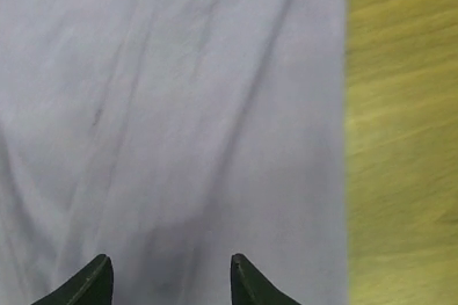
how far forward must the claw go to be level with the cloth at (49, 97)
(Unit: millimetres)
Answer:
For the fingertips to be even with the cloth at (49, 97), the arm must advance 71 millimetres.
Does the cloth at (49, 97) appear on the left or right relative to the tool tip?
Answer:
Relative to the end effector, the cloth at (49, 97) falls on the left.
